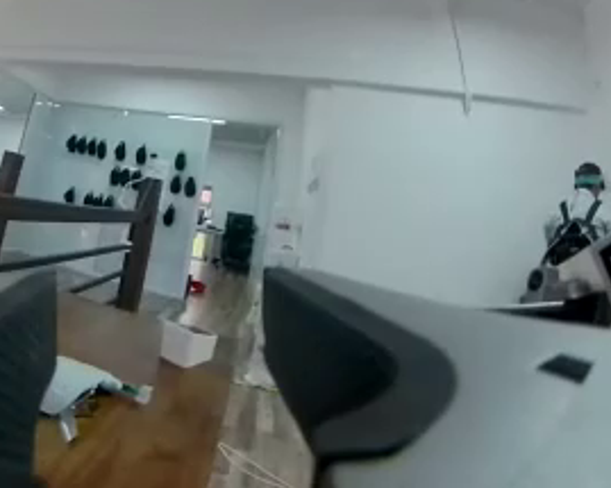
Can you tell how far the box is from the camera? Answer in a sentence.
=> I'd estimate 0.8 m.
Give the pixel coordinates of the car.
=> No car in view, so I can't say.
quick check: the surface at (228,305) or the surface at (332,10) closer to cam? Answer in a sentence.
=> The surface at (332,10) is nearer.
